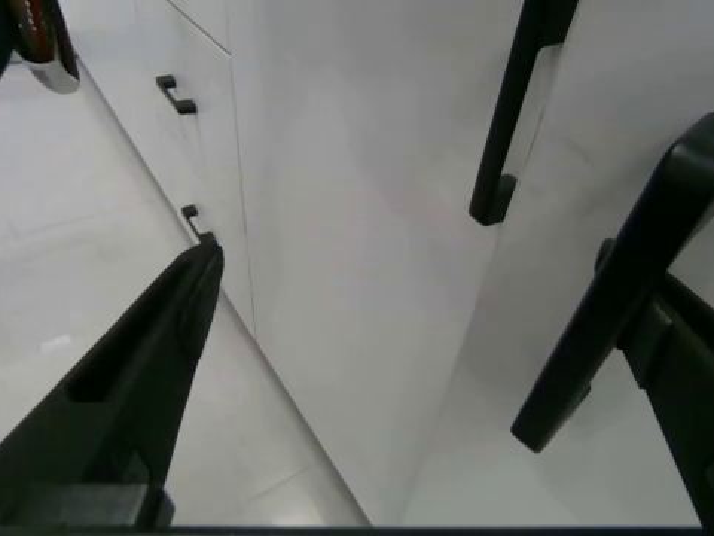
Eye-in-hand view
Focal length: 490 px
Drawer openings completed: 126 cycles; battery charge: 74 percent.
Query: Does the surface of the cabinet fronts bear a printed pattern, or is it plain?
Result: Plain, without a printed pattern
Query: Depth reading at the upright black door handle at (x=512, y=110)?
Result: 17.3 centimetres.
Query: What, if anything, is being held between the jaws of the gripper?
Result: Nothing apparent
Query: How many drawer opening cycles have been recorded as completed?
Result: A total of 126 cycles have been completed.
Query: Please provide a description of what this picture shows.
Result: The picture shows a tilted view of white cabinet fronts with black handles beside a pale, glossy floor, with the dark jaws of a gripper at the edges.
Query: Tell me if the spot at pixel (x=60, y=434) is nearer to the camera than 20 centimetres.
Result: Yes.
